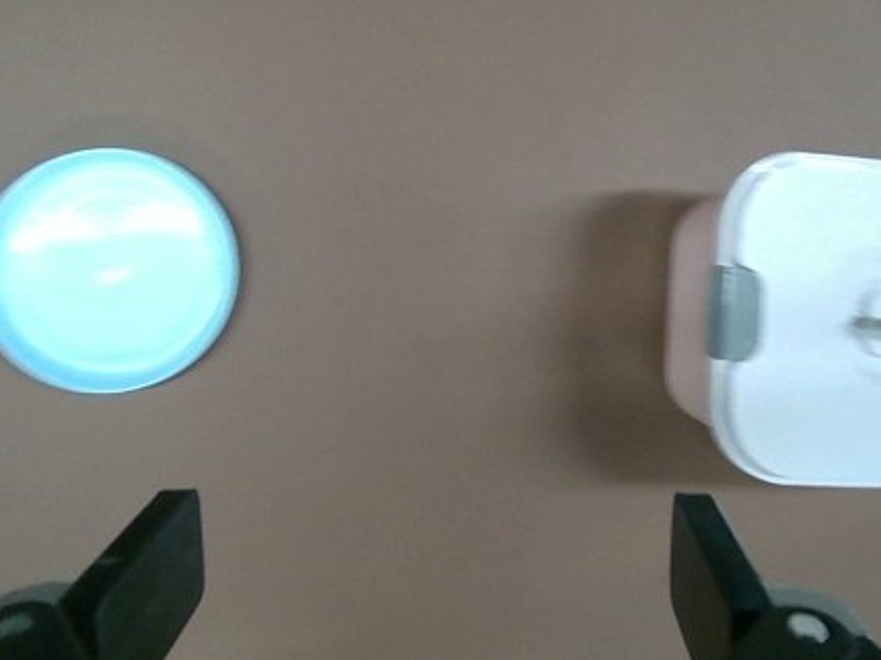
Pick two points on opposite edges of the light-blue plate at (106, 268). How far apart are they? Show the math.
Physical size ≈ 18.7 cm
Edges: (75, 152), (134, 390)
Size in the image = √((134 - 75)² + (390 - 152)²) = 245 px
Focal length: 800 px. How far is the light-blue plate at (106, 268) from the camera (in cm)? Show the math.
Distance = focal length × physical size / size in the image = 800 × 18.7 / 245 = 61.1 cm
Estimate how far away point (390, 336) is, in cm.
66.0
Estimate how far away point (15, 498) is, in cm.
60.0
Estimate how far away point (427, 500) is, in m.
0.661
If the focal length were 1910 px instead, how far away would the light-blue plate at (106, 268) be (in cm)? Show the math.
Distance = focal length × physical size / size in the image = 1910 × 18.7 / 245 = 145.8 cm
